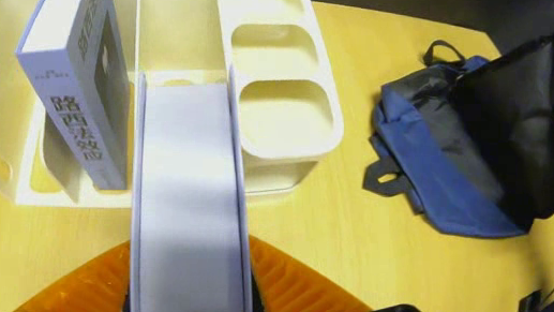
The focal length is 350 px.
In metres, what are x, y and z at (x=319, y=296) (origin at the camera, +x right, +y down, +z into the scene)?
(0.017, 0.053, 0.105)

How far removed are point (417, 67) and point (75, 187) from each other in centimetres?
62.4

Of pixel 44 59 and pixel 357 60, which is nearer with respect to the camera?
pixel 44 59

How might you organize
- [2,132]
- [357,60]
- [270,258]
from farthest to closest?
[357,60] > [2,132] > [270,258]

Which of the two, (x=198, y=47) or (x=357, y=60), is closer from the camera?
(x=198, y=47)

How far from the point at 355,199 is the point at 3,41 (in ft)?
1.57

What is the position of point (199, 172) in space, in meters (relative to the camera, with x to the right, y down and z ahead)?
(-0.028, 0.007, 0.124)

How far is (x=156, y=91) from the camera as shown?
137 mm

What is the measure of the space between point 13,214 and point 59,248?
76 mm

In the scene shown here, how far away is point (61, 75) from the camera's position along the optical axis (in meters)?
0.17

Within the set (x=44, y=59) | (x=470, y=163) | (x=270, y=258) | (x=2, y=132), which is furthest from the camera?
(x=470, y=163)

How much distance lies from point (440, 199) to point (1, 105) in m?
0.57

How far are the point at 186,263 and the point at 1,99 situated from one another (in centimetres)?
32.8

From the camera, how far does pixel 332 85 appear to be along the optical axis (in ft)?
1.03

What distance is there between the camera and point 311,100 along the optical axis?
0.32 metres

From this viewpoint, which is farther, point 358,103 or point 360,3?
point 360,3

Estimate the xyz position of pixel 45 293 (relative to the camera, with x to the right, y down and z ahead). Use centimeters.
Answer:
(-6.9, 5.5, 8.4)

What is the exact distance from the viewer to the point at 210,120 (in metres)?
0.14

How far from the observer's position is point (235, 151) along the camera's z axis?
0.13 metres

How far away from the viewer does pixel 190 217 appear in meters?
0.12

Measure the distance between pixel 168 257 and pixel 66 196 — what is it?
31.0 centimetres

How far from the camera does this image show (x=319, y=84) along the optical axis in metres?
0.31

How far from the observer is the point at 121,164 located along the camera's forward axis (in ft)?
1.03
